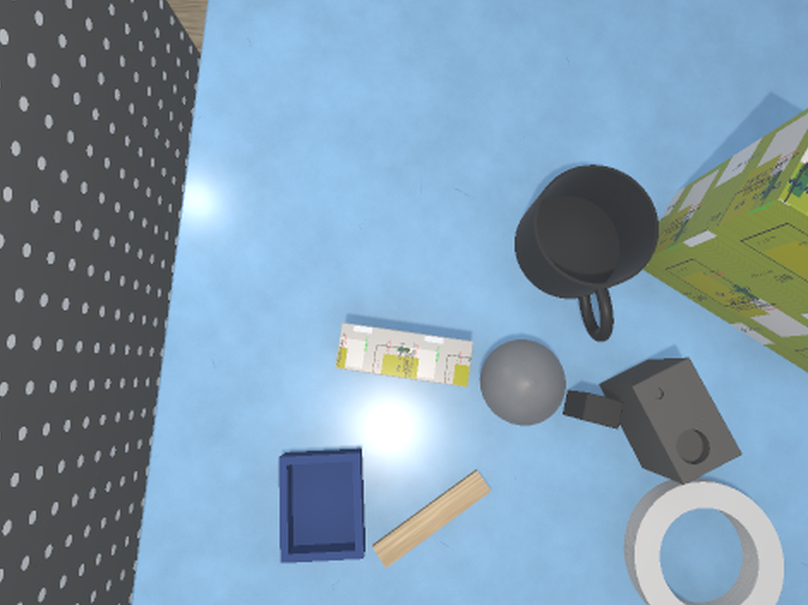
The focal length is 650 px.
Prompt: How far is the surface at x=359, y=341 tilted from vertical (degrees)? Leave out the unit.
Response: 90

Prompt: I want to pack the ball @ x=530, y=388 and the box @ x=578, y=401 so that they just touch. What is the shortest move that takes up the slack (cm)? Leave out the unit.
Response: 1.1

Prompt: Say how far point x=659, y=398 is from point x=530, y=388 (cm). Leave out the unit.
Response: 9.2

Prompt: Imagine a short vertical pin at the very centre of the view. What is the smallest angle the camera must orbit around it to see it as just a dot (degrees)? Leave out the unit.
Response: 6

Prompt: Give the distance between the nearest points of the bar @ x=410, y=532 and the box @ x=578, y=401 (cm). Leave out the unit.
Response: 8.4

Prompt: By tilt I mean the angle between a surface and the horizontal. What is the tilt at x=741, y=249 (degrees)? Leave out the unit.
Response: 90

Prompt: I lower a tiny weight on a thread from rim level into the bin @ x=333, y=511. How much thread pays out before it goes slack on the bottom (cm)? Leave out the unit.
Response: 2.4

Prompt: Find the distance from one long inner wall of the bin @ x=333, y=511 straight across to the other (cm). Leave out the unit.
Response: 5.1

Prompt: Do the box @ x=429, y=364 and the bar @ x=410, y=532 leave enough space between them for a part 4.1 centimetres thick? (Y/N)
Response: Y

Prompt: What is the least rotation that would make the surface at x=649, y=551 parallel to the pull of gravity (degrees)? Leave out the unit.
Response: 90

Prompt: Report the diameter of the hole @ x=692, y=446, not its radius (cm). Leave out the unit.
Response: 2.4

